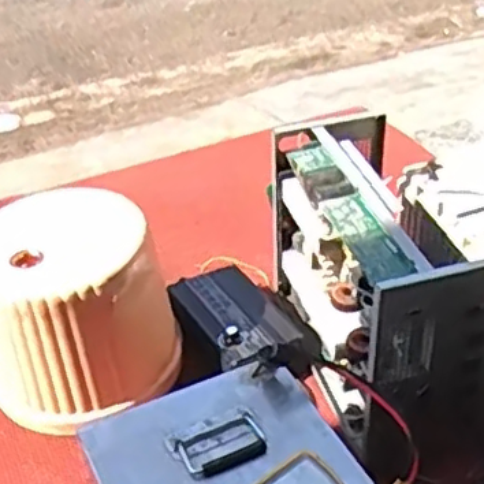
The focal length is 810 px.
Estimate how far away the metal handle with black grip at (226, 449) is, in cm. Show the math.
Edges: (182, 462), (261, 430)
Physical span ≈ 9.9 cm
Span in pixels = √((261 - 182)² + (462 - 430)²) = 85 px
Depth = focal length · physical span / span in pixels = 810 · 9.9 / 85 = 94.3 cm
